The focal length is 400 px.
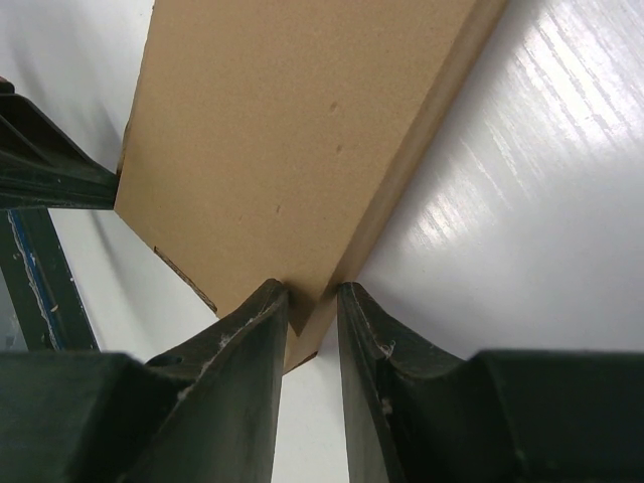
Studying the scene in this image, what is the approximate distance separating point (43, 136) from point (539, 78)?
240 millimetres

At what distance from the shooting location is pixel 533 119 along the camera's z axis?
0.123m

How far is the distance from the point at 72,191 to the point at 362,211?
0.160m

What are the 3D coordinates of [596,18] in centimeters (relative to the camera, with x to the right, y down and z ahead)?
(7.9, -6.3, 11.2)

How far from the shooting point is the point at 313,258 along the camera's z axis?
142mm

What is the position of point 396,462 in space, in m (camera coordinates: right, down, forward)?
(0.012, 0.035, 0.061)

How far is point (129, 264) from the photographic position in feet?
0.884

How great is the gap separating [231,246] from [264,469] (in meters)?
0.090

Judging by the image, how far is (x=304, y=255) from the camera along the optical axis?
14.4 centimetres

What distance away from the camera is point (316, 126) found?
0.439ft

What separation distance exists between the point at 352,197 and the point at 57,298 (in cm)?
32.5

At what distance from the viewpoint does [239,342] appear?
8.3 centimetres

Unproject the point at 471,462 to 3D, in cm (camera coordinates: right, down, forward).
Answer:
(1.3, 1.9, 3.4)

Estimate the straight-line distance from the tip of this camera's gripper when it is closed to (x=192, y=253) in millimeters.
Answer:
63

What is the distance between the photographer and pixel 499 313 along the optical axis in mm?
136

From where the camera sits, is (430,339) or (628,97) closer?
(628,97)

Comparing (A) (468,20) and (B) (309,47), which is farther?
(B) (309,47)

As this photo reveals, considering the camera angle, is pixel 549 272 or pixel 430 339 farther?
pixel 430 339

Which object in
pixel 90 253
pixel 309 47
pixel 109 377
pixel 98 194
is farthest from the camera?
pixel 90 253

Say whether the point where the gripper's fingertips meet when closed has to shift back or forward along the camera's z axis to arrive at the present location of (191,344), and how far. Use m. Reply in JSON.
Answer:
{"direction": "back", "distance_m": 0.066}

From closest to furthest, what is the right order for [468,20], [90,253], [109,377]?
[109,377], [468,20], [90,253]

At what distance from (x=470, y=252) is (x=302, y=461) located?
0.138 meters

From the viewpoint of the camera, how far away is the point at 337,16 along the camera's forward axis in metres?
0.125

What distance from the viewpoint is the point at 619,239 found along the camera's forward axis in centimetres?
11.5

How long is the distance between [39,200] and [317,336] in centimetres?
15.5

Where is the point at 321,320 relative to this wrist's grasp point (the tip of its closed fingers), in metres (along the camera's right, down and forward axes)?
(0.003, 0.014, 0.010)

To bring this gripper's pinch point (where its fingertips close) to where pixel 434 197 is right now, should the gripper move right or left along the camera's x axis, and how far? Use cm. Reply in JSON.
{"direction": "right", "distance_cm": 4.4}
